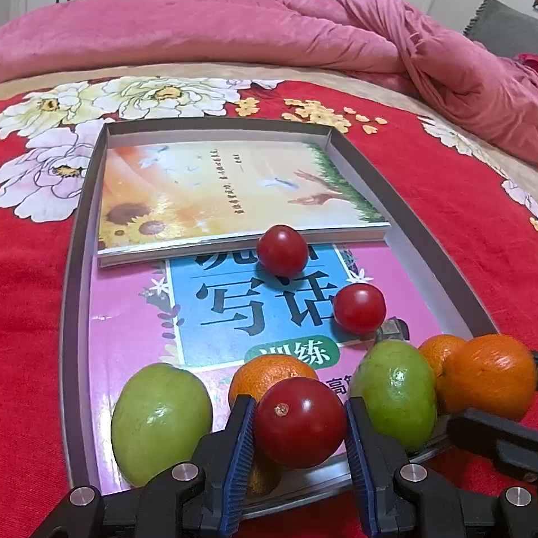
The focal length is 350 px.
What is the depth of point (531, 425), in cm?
18.7
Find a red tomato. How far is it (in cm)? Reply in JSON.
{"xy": [299, 418], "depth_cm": 10.2}
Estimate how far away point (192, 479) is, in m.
0.074
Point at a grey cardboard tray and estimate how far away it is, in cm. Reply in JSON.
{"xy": [444, 288], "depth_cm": 22.5}
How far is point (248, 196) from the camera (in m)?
0.238
